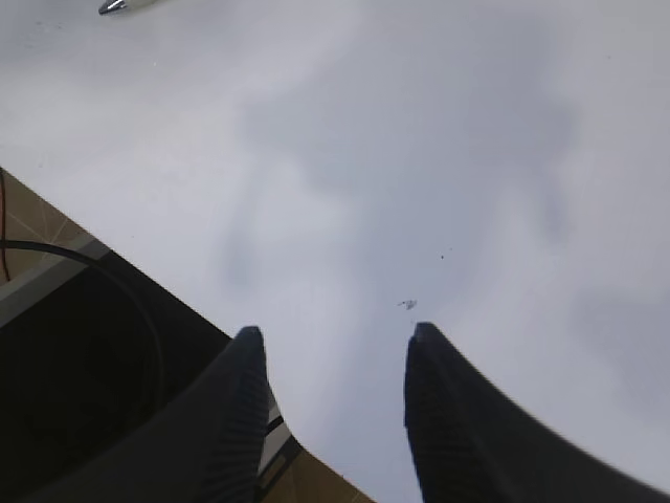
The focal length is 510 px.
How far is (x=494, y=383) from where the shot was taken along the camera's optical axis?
0.264 m

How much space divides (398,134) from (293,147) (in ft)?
0.179

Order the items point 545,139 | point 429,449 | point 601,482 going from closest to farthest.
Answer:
point 601,482
point 429,449
point 545,139

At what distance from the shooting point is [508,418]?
79mm

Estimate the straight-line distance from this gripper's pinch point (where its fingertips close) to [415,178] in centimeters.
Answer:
15.5

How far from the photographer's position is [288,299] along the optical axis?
10.80 inches

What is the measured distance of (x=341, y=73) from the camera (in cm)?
26.2

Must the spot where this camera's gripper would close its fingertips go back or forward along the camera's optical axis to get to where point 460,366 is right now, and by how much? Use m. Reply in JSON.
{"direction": "back", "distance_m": 0.025}

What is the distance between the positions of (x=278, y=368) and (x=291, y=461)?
74.6cm

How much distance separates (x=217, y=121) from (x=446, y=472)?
0.739 feet

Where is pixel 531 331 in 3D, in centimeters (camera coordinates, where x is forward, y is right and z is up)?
(26.0, 9.8, -5.0)

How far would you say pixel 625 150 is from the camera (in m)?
0.248

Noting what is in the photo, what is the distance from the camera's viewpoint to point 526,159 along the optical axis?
0.254 meters

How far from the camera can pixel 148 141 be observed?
277 millimetres

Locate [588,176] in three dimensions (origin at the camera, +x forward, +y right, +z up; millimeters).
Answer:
(251, 122, 27)

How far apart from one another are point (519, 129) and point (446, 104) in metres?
0.038

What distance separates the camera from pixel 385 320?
0.882 ft

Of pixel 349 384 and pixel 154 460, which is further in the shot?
pixel 349 384

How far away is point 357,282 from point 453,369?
0.176 m

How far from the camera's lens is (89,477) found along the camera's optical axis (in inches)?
2.54

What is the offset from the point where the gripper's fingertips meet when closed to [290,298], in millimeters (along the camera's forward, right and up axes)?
(153, -24, -10)

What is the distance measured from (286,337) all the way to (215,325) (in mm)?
40

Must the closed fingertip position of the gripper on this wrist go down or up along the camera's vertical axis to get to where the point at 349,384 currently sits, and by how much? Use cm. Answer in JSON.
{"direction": "down", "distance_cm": 5.6}

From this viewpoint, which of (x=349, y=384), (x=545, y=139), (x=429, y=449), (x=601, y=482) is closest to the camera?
(x=601, y=482)

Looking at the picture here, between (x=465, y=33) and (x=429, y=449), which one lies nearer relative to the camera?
(x=429, y=449)

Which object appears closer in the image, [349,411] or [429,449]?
[429,449]

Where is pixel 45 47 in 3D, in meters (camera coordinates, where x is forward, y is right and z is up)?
(0.280, -0.158, 0.099)
